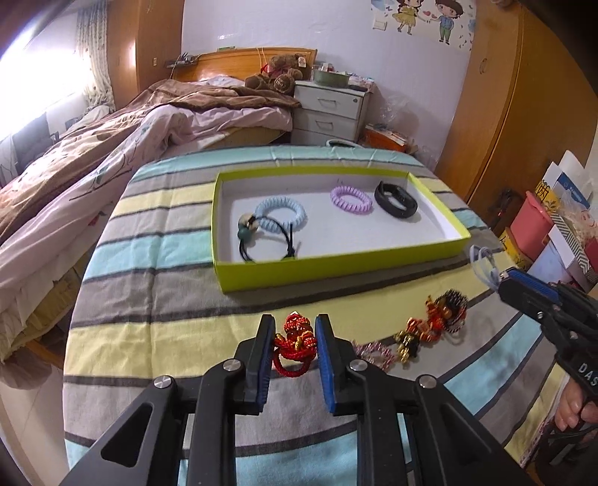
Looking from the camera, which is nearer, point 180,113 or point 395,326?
point 395,326

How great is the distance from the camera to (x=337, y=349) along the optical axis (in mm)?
90

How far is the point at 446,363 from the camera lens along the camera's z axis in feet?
0.495

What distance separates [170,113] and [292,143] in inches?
34.88

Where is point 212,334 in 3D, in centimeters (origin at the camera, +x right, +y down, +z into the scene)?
(-6.1, 5.3, 15.4)

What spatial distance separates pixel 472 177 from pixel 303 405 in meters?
1.101

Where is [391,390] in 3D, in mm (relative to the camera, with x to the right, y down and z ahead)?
(32, 43, 64)

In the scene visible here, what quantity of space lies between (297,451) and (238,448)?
0.121ft

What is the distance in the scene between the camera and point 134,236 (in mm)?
208

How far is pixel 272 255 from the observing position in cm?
21.0

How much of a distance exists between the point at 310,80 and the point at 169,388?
60.63 inches

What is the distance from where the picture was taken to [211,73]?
1420 mm

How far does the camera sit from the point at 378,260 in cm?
19.5

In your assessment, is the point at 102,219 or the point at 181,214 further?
the point at 102,219

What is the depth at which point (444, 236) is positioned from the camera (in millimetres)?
261

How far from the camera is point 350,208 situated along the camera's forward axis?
0.264m

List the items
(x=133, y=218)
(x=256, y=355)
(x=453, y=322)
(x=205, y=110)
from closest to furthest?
(x=256, y=355)
(x=453, y=322)
(x=133, y=218)
(x=205, y=110)

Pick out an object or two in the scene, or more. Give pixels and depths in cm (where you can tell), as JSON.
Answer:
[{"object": "teal bead", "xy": [243, 234], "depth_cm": 21.2}, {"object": "red-and-dark beaded bracelets", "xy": [437, 318]}, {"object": "white floor", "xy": [339, 233], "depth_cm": 24.0}, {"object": "black wristband", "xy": [396, 200]}, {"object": "lilac spiral coil hair ring", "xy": [351, 200]}, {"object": "pink rhinestone bracelet", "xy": [374, 351]}]
